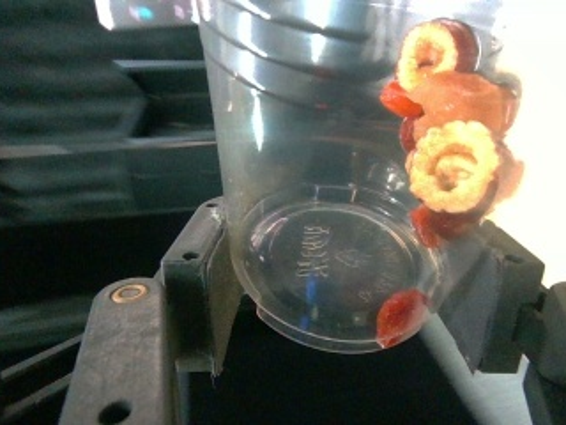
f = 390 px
Seen from the camera, the surface at (197, 153) lies further off than the surface at (522, 273) by about 134.3 cm.
Seen from the camera, the surface at (133, 188) lies further off than the surface at (193, 277) by about 143.9 cm.
Seen from the camera, the surface at (53, 137) lies further off than the surface at (515, 285) by about 203.2 cm.
Between the surface at (197, 153) and the surface at (53, 137), the distance is 116.4 cm.
The depth of the surface at (540, 215) is 30.2 cm.
